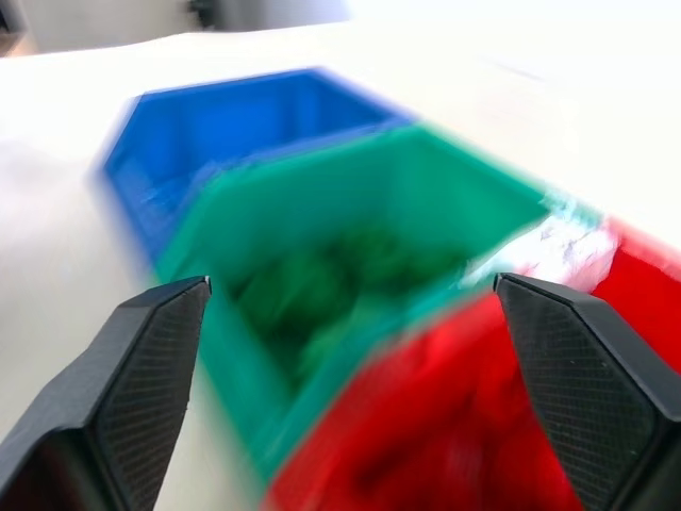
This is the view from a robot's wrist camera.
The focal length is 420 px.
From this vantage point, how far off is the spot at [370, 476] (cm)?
14.3 cm.
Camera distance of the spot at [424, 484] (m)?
0.149 m.
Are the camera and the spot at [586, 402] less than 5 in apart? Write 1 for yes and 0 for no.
1
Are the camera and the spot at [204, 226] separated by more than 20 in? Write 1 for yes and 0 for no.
0
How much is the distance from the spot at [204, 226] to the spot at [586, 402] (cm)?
16.9 cm.
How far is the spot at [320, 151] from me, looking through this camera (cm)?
22.2 cm.
